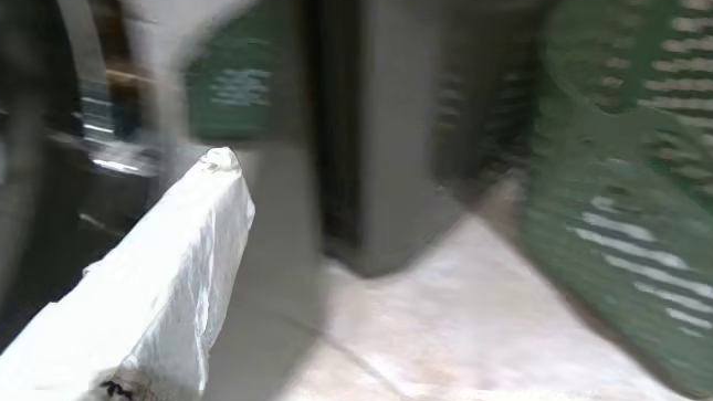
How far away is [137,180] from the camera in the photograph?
0.41 meters

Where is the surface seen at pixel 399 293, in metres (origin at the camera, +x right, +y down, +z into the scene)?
(0.050, 0.106, 0.820)

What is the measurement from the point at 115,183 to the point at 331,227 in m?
0.29

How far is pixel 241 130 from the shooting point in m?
0.45

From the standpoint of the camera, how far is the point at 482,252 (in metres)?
0.84

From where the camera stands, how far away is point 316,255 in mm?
679

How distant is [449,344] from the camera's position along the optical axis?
0.79m

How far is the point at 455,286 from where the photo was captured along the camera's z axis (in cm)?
82.5

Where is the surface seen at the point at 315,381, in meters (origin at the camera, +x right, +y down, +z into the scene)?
(-0.042, 0.190, 0.760)

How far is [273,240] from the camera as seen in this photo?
571mm

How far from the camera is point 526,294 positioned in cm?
81.3

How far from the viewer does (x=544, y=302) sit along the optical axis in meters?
0.81

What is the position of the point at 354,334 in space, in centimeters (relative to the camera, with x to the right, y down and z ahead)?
(-0.1, 14.6, 79.1)
